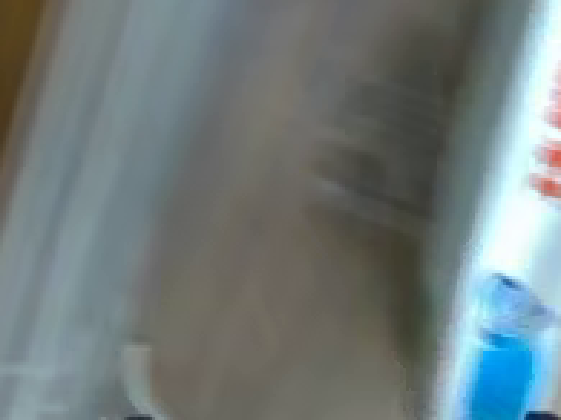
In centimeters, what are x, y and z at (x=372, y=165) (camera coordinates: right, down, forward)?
(2.6, -1.3, 25.9)

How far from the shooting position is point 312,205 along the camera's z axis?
264 millimetres

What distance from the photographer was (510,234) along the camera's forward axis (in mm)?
204

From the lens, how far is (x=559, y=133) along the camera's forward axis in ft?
0.65

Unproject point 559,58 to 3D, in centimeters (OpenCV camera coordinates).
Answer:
(6.0, -3.2, 19.3)

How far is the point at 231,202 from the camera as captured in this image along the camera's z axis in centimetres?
26.6

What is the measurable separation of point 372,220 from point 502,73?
0.06 meters

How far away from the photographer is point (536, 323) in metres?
0.21

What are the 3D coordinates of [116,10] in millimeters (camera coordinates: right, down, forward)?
(-45, -55, 259)

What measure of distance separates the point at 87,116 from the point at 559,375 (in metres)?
0.15

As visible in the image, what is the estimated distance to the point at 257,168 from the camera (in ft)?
0.86

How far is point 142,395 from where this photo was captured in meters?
0.28

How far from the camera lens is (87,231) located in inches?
10.80

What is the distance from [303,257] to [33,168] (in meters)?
0.08

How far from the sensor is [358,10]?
0.25 meters

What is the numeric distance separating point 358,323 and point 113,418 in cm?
7.9

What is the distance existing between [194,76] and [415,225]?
0.244 feet

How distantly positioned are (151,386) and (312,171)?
0.08 meters
